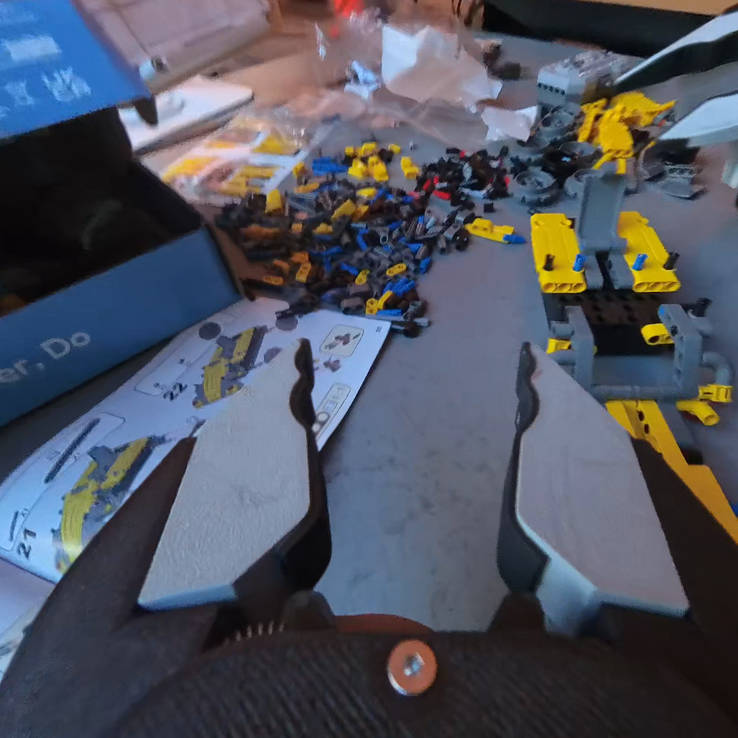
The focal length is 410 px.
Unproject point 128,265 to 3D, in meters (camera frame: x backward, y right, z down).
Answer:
(-0.234, -0.122, -0.053)

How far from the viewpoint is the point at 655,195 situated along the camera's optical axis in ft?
1.026

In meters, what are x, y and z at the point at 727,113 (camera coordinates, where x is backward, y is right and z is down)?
(-0.186, 0.179, -0.126)

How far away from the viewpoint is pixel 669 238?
0.276 metres

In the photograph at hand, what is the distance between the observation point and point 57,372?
0.801ft

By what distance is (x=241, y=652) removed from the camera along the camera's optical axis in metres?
0.052

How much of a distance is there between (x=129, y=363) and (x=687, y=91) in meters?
0.371

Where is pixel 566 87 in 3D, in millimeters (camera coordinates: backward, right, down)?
(-410, 208, -289)

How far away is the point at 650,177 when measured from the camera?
12.98 inches

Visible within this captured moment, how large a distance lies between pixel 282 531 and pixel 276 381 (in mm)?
47

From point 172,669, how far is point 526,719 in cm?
4.4

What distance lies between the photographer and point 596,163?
0.343m

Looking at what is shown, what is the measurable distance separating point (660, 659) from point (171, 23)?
576mm

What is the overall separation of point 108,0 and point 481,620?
54.5 centimetres

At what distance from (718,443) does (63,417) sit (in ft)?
1.107

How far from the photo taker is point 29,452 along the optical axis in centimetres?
23.3

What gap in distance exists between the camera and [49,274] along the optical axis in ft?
0.996

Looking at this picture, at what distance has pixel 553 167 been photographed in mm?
328
